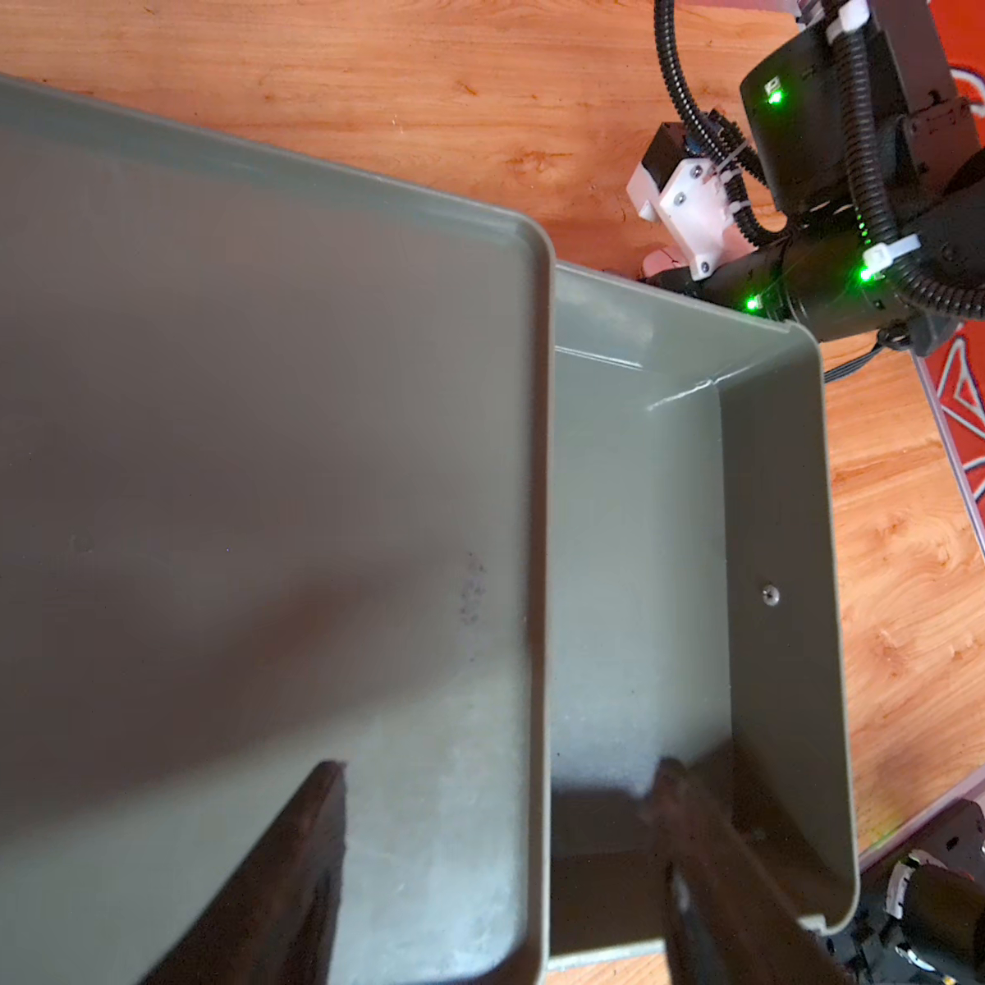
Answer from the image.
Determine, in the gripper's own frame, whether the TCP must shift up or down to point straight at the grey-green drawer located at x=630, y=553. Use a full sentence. For pointing at the grey-green drawer located at x=630, y=553, the required vertical shift in the tool frame is down.
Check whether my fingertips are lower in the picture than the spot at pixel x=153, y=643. Yes.
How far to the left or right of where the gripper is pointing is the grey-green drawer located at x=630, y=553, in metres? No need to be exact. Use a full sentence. The side-to-side move that centers the gripper on the grey-green drawer located at x=630, y=553 is 0.06 metres right.
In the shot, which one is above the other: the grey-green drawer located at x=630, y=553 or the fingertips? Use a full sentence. In the shot, the grey-green drawer located at x=630, y=553 is above the fingertips.
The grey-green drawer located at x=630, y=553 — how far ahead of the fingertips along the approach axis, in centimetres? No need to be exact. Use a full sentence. The remaining forward travel before the fingers are even with the grey-green drawer located at x=630, y=553 is 13 centimetres.
